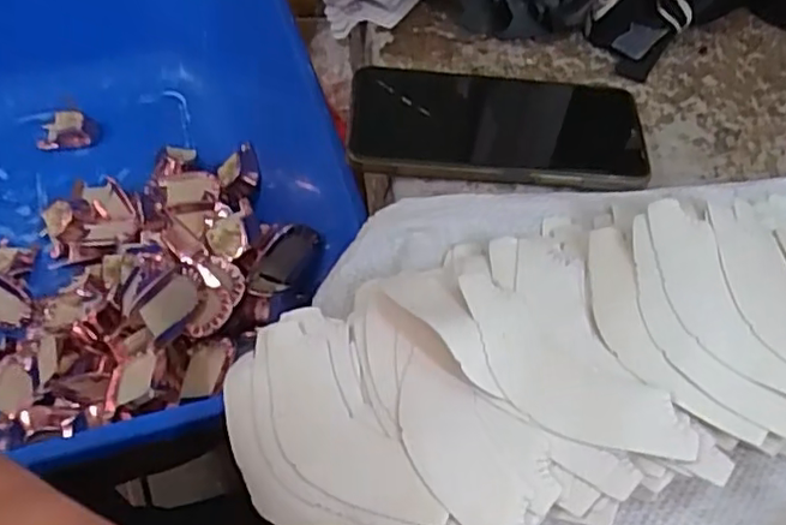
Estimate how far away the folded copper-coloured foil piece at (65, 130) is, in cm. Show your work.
Edge pixels: (38, 139), (100, 136)
True size: about 6.2 cm
Apparent size = sqrt((100 - 38)^2 + (139 - 136)^2) = 62 px
Focal length: about 700 px
Depth = focal length * true size / apparent size = 700 * 6.2 / 62 = 70.0 cm
